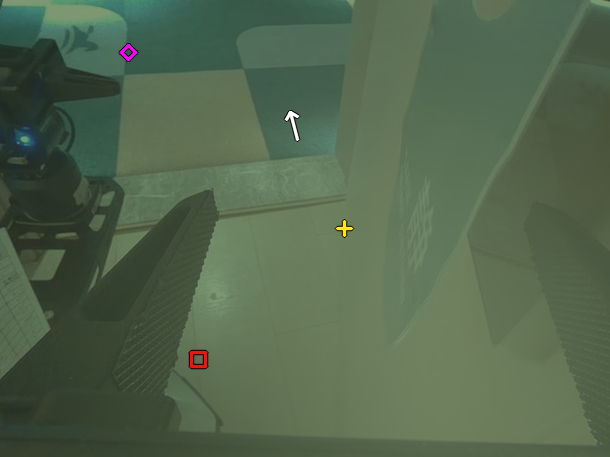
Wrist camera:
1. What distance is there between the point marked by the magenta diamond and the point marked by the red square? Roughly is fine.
1.7m
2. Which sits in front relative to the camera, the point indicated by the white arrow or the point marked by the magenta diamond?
The point indicated by the white arrow
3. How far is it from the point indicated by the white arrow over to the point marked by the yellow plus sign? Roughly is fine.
0.7m
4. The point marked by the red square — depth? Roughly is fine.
1.0m
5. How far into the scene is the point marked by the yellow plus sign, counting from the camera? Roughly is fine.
1.3m
